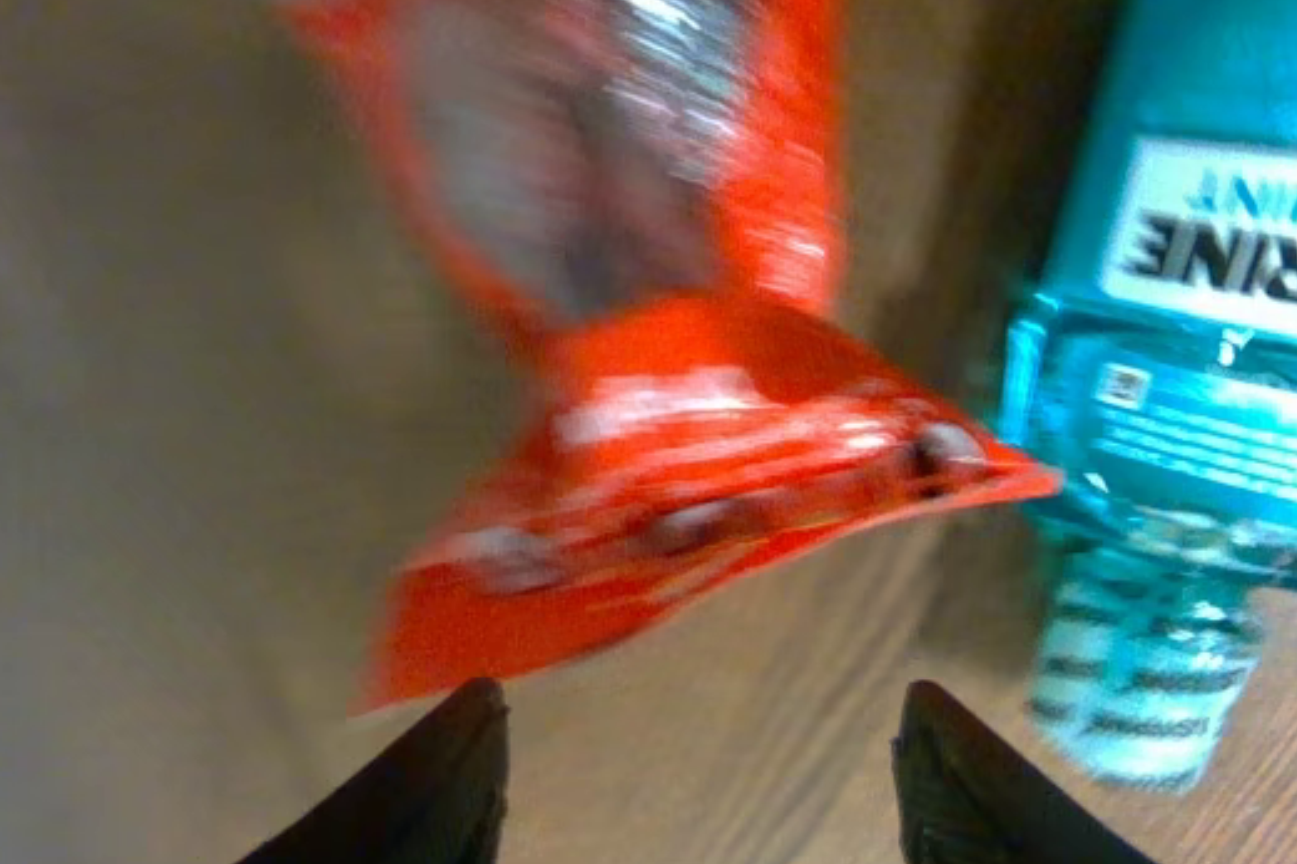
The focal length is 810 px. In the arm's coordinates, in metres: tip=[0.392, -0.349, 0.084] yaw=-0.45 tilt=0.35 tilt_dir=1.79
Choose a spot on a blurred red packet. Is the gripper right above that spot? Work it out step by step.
Blurred red packet: pixel (658, 454)
Where the gripper would land: (785, 524)
Gap right in the image ≈ -0.014 m
Gap up in the image ≈ 0.026 m
Image right, in the arm's axes = (cos(yaw), sin(yaw)) = (cos(-0.45), sin(-0.45)) = (0.900, -0.435)
Image up, in the arm's axes = (-sin(yaw), cos(yaw)) = (0.435, 0.900)
Move = gap right × image right + gap up × image up = -0.014 × (0.900, -0.435) + 0.026 × (0.435, 0.900) = (-0.001, 0.029) m
Goal = tip + move = (0.392, -0.349) + (-0.001, 0.029) = (0.391, -0.320) m
Distance to move = √((-0.001)² + 0.029²) = 0.029 m
Lined up (within 0.02 m)? 0.029 ≥ 0.02, so no
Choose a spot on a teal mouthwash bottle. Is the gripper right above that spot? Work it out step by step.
Teal mouthwash bottle: pixel (1253, 354)
Where the gripper would land: (785, 524)
Gap right in the image ≈ 0.073 m
Gap up in the image ≈ 0.041 m
Image right, in the arm's axes = (cos(yaw), sin(yaw)) = (cos(-0.45), sin(-0.45)) = (0.900, -0.435)
Image up, in the arm's axes = (-sin(yaw), cos(yaw)) = (0.435, 0.900)
Move = gap right × image right + gap up × image up = 0.073 × (0.900, -0.435) + 0.041 × (0.435, 0.900) = (0.084, 0.005) m
Goal = tip + move = (0.392, -0.349) + (0.084, 0.005) = (0.476, -0.344) m
Distance to move = √(0.084² + 0.005²) = 0.084 m
Lined up (within 0.02 m)? 0.084 ≥ 0.02, so no
